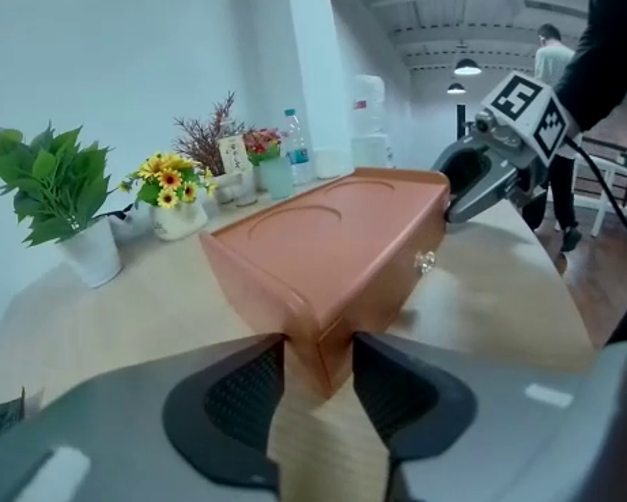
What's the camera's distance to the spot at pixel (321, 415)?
It's 11.5 cm away.
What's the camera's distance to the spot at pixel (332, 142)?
It's 112.8 cm away.
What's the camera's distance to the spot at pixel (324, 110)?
It's 99.7 cm away.
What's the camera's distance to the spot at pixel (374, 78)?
It's 119.0 cm away.
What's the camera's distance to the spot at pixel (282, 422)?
It's 11.4 cm away.
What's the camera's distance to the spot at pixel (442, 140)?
It's 363.8 cm away.
